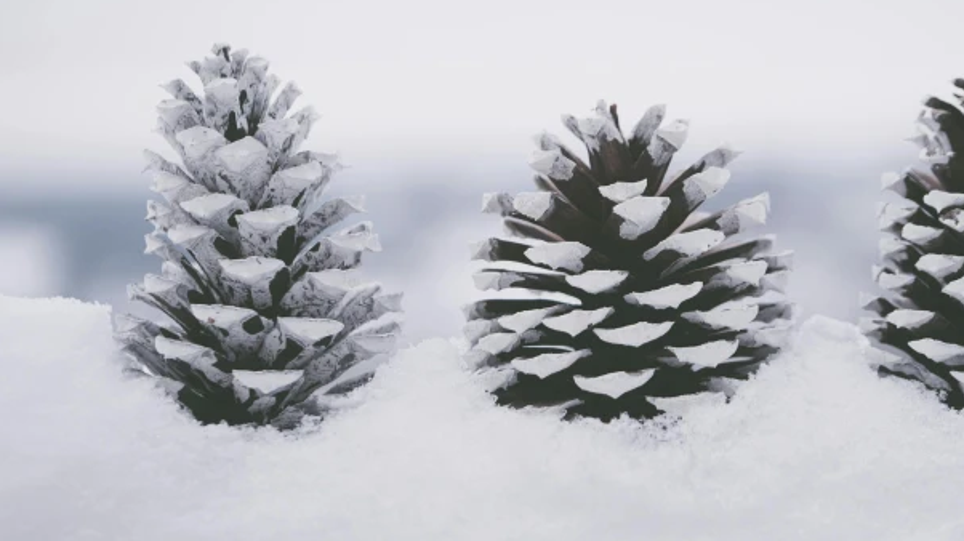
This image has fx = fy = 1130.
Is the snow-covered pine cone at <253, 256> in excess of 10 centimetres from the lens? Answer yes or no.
yes
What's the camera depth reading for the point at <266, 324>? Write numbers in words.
twenty-seven centimetres
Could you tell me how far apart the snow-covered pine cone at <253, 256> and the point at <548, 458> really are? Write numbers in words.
eight centimetres
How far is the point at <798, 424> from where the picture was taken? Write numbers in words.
twenty-seven centimetres
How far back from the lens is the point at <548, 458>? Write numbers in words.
twenty-five centimetres
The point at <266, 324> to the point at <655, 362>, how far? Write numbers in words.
nine centimetres
